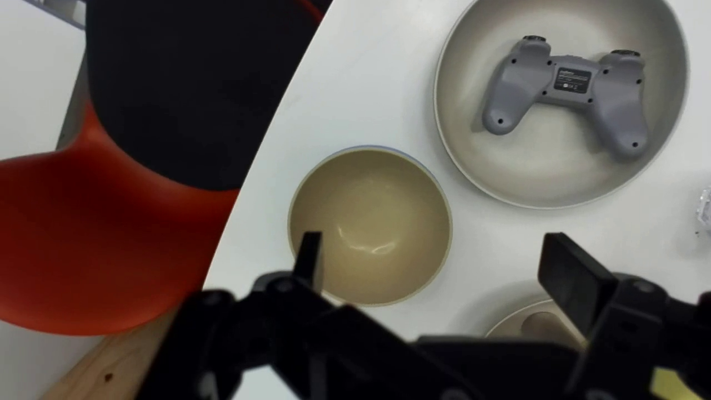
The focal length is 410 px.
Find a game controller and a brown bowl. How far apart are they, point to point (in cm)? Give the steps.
Game controller: pixel (569, 91), depth ≈ 37.9 cm
Brown bowl: pixel (383, 211), depth ≈ 43.3 cm
Difference across the image ≈ 20.3 cm
Depth difference = 43.3 - 37.9 = 5.4 cm
Total distance = sqrt(difference across the image^2 + depth difference^2) = sqrt(20.3^2 + 5.4^2) = 21.0 cm
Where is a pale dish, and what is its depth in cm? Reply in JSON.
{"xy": [555, 169], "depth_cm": 42.2}
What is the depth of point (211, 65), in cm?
76.8
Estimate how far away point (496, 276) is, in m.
0.467
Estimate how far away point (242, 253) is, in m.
0.491
